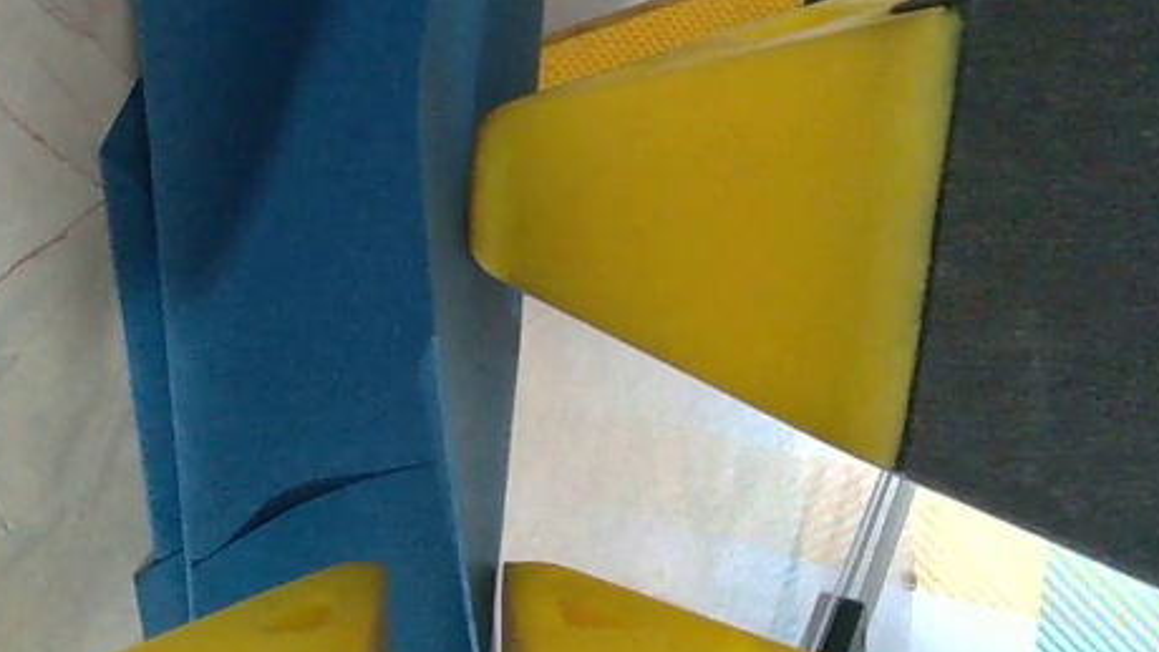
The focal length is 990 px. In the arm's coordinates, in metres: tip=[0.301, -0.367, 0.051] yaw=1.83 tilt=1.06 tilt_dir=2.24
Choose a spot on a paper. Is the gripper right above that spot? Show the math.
Paper: at (301, 89)
Where the gripper would land: (248, 559)
Error right in the picture ~ 0.008 m
Error up in the picture ~ 0.051 m
Picture right, in the arm's axes = (cos(yaw), sin(yaw)) = (cos(1.83), sin(1.83)) = (-0.256, 0.967)
Picture up, in the arm's axes = (-sin(yaw), cos(yaw)) = (-0.967, -0.256)
Move = error right * picture right + error up * picture up = 0.008 * (-0.256, 0.967) + 0.051 * (-0.967, -0.256) = (-0.051, -0.005) m
Target = tip + move = (0.301, -0.367) + (-0.051, -0.005) = (0.250, -0.372) m
Distance to move = sqrt((-0.051)**2 + (-0.005)**2) = 0.051 m
Lined up (within 0.02 m)? 0.051 >= 0.02, so no
